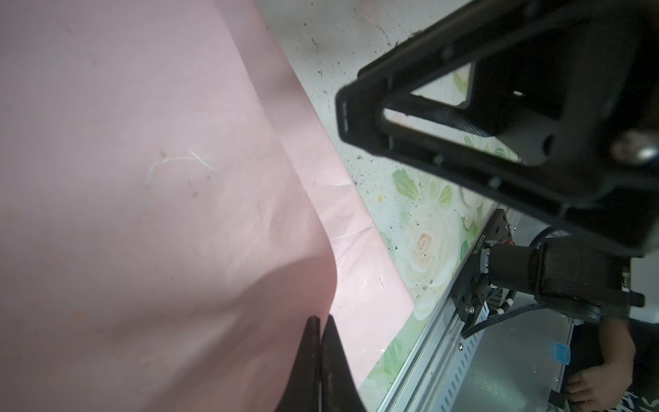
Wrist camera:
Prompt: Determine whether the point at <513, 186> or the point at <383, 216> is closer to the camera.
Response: The point at <513, 186>.

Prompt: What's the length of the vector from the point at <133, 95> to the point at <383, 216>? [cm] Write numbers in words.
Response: Twenty-three centimetres.

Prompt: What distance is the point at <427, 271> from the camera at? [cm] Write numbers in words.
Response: Thirty centimetres.

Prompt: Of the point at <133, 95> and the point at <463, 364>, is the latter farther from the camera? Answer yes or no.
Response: Yes.

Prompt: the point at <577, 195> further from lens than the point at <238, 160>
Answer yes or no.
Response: No.

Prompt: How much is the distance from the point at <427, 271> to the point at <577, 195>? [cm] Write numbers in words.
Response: Twenty-seven centimetres.

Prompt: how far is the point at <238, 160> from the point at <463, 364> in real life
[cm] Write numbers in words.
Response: Forty-three centimetres.

